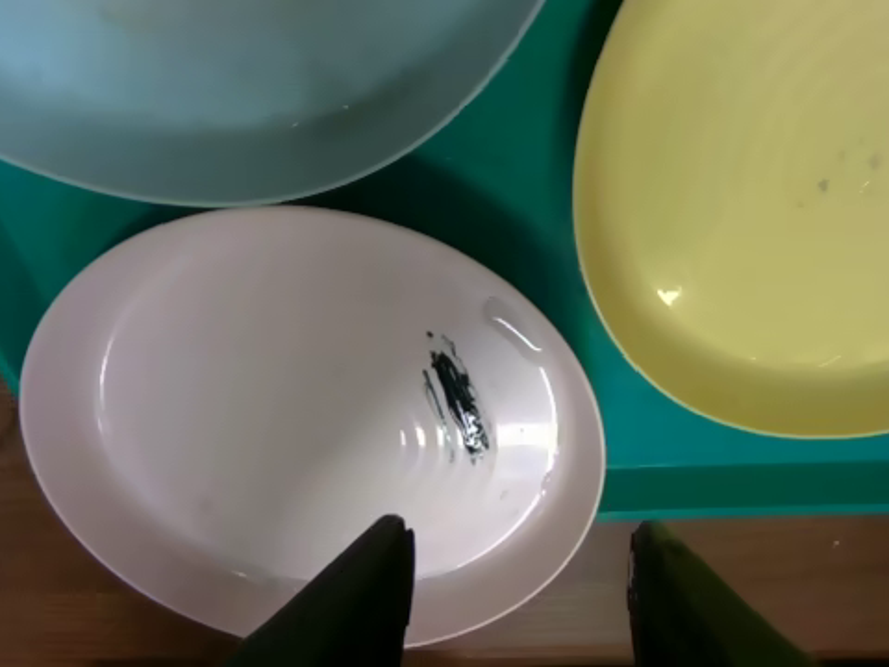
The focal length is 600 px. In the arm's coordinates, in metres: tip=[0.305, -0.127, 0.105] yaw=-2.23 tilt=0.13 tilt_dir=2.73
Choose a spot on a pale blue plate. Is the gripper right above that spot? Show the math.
Pale blue plate: pixel (204, 93)
Going straight down, the gripper lands at: (509, 278)
Error right in the picture ≈ -0.078 m
Error up in the picture ≈ 0.047 m
Picture right, in the arm's axes = (cos(yaw), sin(yaw)) = (cos(-2.23), sin(-2.23)) = (-0.612, -0.790)
Picture up, in the arm's axes = (-sin(yaw), cos(yaw)) = (0.790, -0.612)
Move = error right × picture right + error up × picture up = -0.078 × (-0.612, -0.790) + 0.047 × (0.790, -0.612) = (0.085, 0.033) m
Goal = tip + move = (0.305, -0.127) + (0.085, 0.033) = (0.390, -0.094) m
Distance to move = √(0.085² + 0.033²) = 0.091 m
Lined up (within 0.02 m)? 0.091 ≥ 0.02, so no
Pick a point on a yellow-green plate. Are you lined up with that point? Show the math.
Yellow-green plate: pixel (852, 204)
Going straight down, the gripper lands at: (509, 278)
Error right in the picture ≈ 0.101 m
Error up in the picture ≈ 0.018 m
Picture right, in the arm's axes = (cos(yaw), sin(yaw)) = (cos(-2.23), sin(-2.23)) = (-0.612, -0.790)
Picture up, in the arm's axes = (-sin(yaw), cos(yaw)) = (0.790, -0.612)
Move = error right × picture right + error up × picture up = 0.101 × (-0.612, -0.790) + 0.018 × (0.790, -0.612) = (-0.048, -0.091) m
Goal = tip + move = (0.305, -0.127) + (-0.048, -0.091) = (0.257, -0.218) m
Distance to move = √((-0.048)² + (-0.091)²) = 0.103 m
Lined up (within 0.02 m)? 0.103 ≥ 0.02, so no
